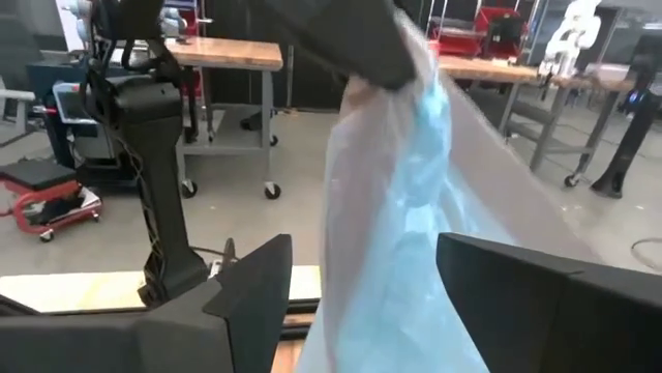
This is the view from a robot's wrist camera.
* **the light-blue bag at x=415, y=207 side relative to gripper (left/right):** right
